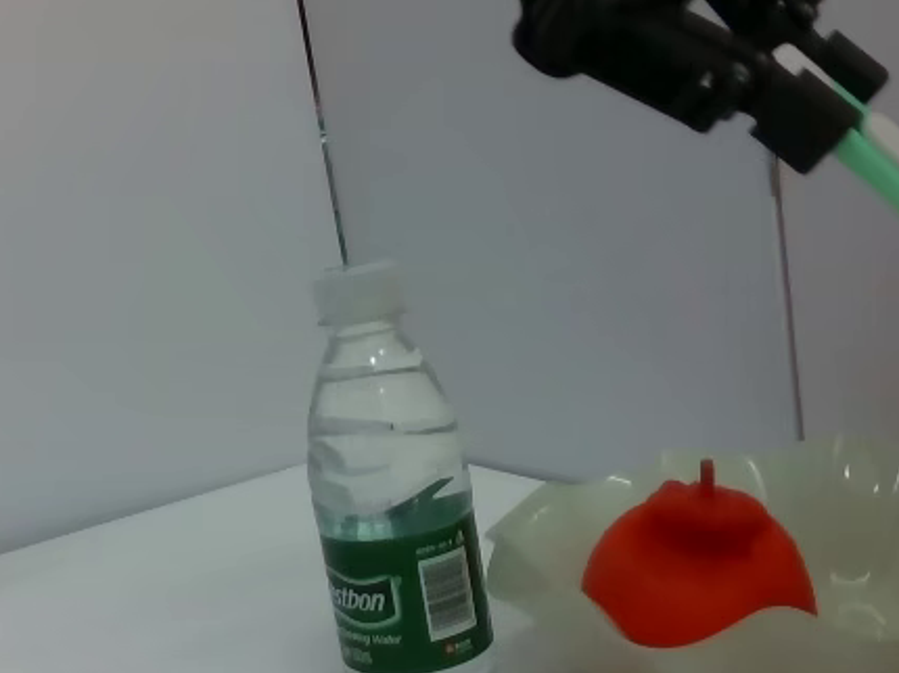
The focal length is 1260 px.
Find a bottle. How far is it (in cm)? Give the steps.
Location: (389, 477)
Edge pixels: (317, 514), (469, 488)
Size in the image = √((469 - 317)² + (514 - 488)²) = 154 px
True size ≈ 5.7 cm
Depth = focal length · true size / size in the image = 1260 · 5.7 / 154 = 46.6 cm
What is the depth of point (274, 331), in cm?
90.1
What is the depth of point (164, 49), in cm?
83.6
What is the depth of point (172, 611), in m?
0.66
